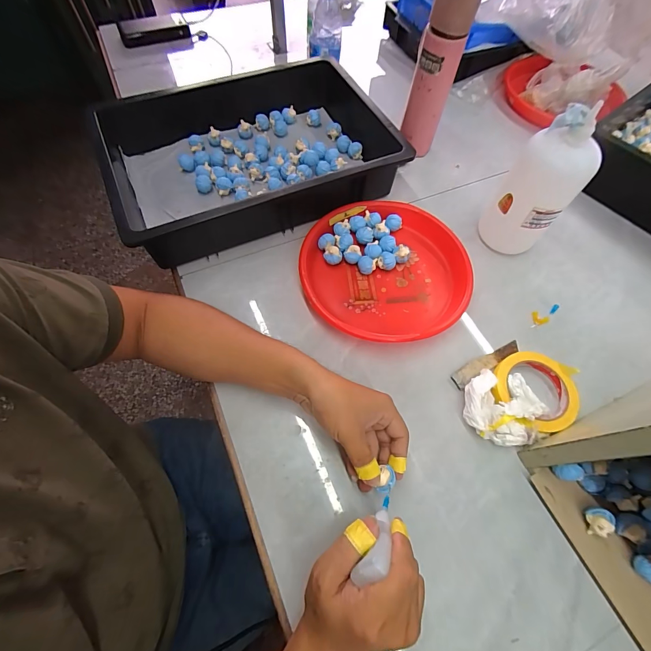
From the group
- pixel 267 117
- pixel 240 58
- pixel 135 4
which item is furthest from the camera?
pixel 135 4

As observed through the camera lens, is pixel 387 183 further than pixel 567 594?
Yes

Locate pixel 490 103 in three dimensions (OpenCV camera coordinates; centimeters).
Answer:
(36.3, -48.7, 73.6)

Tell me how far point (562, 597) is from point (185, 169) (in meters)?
0.79

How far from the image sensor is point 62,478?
28.9 centimetres

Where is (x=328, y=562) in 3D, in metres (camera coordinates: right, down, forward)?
(0.003, 0.200, 0.283)

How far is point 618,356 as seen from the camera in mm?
483

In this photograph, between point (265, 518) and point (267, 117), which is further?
point (267, 117)

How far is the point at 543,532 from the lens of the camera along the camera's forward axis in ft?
1.23

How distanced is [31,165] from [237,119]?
156.5 cm

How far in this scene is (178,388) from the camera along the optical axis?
1.16m

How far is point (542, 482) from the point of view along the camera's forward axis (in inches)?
15.41

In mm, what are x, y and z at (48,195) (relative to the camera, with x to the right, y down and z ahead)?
(-1242, -582, 1505)

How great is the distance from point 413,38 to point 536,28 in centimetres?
25.4

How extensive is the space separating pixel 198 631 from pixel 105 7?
210.7 cm

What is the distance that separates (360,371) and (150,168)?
0.51 meters

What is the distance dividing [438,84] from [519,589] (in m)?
0.69

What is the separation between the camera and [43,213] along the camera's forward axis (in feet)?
4.85

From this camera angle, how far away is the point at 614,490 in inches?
14.83

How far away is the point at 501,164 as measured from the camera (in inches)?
24.90

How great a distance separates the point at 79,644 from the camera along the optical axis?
0.887 ft

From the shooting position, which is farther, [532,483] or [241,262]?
[241,262]

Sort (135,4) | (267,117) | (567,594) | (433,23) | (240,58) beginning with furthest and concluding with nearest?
1. (135,4)
2. (240,58)
3. (267,117)
4. (433,23)
5. (567,594)
